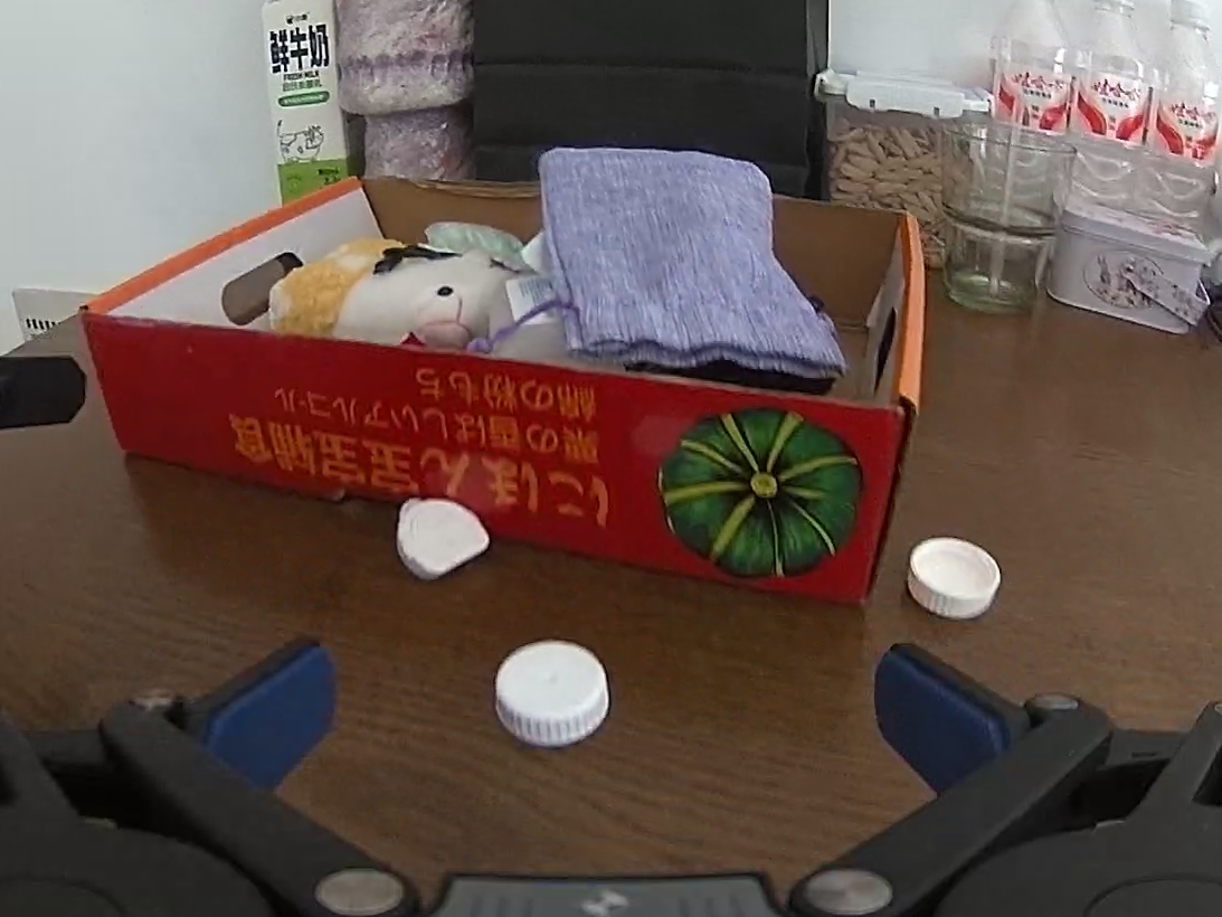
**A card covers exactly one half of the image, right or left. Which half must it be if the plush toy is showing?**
Right

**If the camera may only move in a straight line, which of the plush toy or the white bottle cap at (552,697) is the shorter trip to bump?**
The white bottle cap

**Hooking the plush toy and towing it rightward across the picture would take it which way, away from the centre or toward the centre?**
Toward the centre

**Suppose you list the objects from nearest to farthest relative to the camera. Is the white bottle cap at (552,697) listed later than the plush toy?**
No

